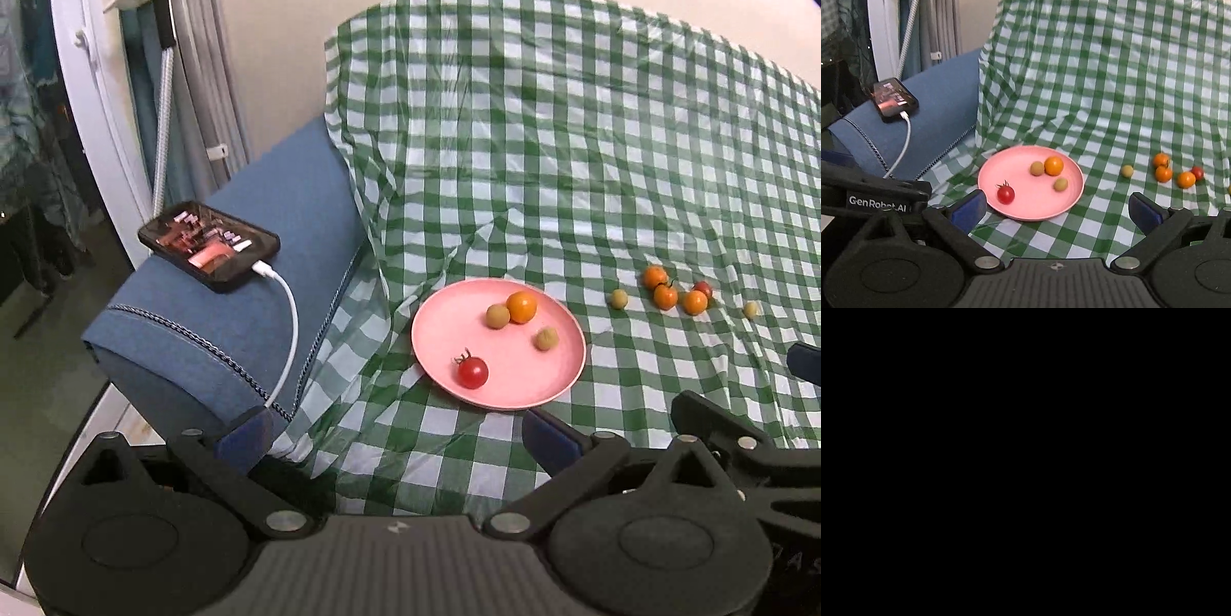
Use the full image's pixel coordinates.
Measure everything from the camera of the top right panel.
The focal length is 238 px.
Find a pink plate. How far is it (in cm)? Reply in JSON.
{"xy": [997, 176], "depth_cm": 45.5}
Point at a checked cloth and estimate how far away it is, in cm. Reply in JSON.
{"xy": [1124, 83], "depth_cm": 67.1}
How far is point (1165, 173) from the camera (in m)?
0.47
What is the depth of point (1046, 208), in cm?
40.7
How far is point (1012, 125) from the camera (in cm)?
61.4
